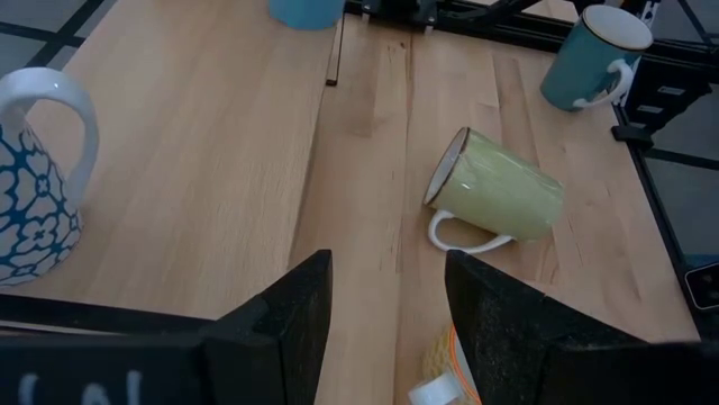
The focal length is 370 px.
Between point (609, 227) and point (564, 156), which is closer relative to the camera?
point (609, 227)

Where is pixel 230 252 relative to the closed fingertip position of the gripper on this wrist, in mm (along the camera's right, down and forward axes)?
(-88, 8, 105)

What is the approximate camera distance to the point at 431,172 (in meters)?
0.457

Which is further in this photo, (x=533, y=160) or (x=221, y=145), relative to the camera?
(x=533, y=160)

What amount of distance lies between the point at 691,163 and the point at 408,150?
222.8 cm

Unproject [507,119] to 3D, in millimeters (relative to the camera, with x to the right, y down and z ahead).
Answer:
(212, -126, 528)

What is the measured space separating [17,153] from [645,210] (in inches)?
24.11

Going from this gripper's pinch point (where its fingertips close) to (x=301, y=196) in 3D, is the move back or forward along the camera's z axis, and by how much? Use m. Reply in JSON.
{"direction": "forward", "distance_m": 0.133}

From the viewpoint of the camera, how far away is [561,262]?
1.366 ft

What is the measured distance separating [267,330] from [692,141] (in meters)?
2.722

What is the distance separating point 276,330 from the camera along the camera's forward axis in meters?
0.061

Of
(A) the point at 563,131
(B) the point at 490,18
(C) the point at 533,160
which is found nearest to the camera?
(C) the point at 533,160

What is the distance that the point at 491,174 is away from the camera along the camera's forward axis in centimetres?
35.8

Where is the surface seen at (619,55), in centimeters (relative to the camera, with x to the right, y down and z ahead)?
(33.2, -19.4, 46.4)

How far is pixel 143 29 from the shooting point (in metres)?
0.301

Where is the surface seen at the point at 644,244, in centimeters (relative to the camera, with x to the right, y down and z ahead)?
(35.1, 4.7, 44.7)

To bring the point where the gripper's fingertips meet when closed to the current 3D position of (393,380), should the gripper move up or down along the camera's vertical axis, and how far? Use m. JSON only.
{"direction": "down", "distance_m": 0.139}

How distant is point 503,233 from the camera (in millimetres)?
386

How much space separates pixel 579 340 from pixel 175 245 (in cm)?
21.1

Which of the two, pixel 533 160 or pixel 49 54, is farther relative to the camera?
pixel 49 54

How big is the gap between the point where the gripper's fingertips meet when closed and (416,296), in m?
0.277

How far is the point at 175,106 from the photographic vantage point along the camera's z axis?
0.266m

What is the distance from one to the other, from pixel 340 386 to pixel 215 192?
0.203 m

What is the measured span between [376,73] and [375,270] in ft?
1.011

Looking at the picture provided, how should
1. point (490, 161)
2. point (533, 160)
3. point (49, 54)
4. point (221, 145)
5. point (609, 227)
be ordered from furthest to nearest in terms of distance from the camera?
point (49, 54) > point (533, 160) > point (609, 227) > point (490, 161) > point (221, 145)

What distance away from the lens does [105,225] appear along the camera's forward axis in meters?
0.212

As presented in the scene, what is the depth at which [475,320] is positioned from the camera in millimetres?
85
